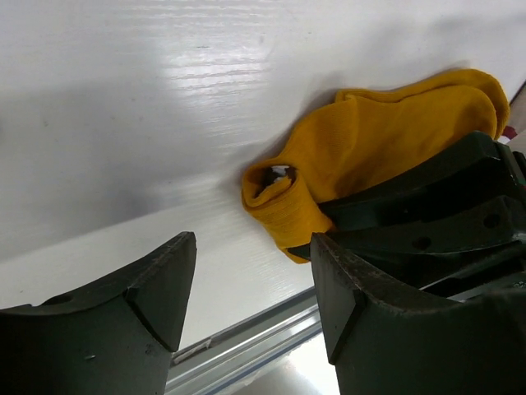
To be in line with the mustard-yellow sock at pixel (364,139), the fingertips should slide 6.9 cm to the right.
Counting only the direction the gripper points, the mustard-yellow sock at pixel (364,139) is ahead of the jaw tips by 7.8 cm.
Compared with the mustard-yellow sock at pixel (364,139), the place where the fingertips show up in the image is lower.
